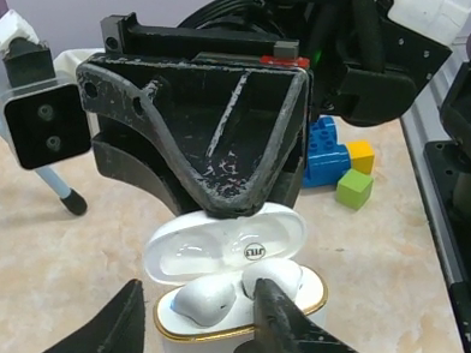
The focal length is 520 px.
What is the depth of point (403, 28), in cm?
28.5
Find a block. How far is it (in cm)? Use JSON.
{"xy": [356, 183], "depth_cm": 49.9}
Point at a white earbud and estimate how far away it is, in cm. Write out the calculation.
Location: (275, 268)
Opposite edges: (243, 277), (302, 279)
Apparent size = sqrt((302 - 243)**2 + (279 - 277)**2) = 59 px
Real size ~ 1.7 cm
Depth = focal length * real size / apparent size = 520 * 1.7 / 59 = 15.0 cm
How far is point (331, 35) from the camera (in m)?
0.287
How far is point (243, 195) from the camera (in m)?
0.157
